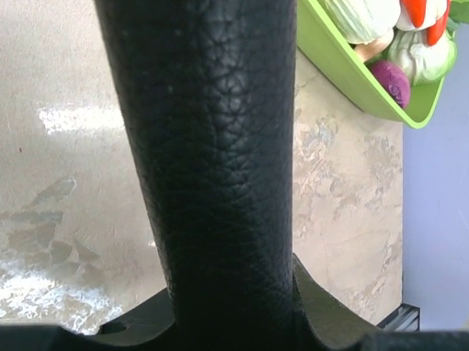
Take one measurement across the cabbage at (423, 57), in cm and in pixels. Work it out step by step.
Actual size ≈ 9.1 cm
Opposite edges: (387, 57), (455, 57)
Apparent size = 455 - 387 = 68 px
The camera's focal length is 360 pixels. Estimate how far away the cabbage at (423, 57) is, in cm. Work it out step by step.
Depth = focal length · actual size / apparent size = 360 · 9.1 / 68 = 48.2 cm
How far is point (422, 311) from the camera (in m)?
0.728
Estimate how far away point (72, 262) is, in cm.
27.8
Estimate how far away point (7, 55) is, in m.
0.237
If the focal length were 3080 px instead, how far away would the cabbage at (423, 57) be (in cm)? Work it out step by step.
Depth = focal length · actual size / apparent size = 3080 · 9.1 / 68 = 412.2 cm
